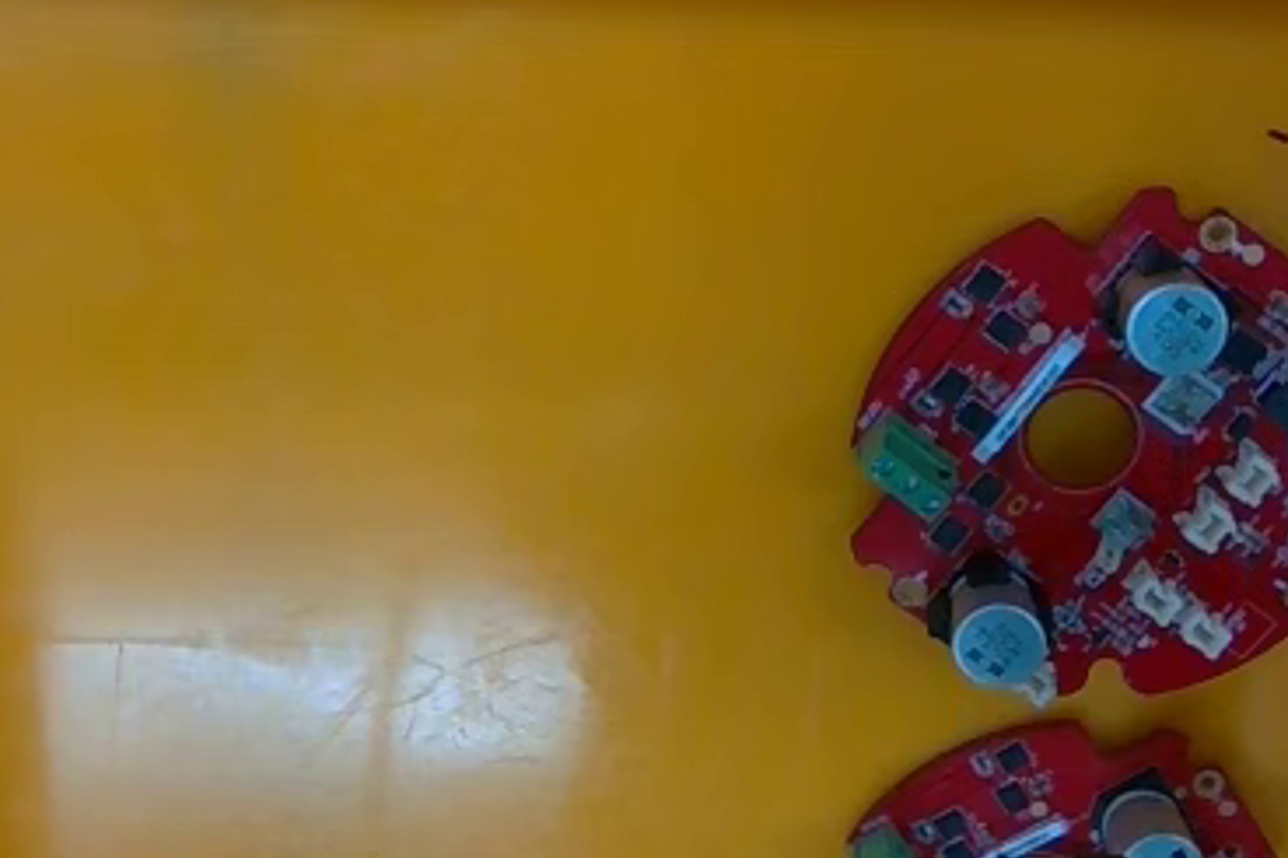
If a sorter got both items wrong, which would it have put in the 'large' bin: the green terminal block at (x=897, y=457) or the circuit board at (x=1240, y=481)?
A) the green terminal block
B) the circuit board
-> A
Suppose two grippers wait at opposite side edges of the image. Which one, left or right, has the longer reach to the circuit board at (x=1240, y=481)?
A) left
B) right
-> A
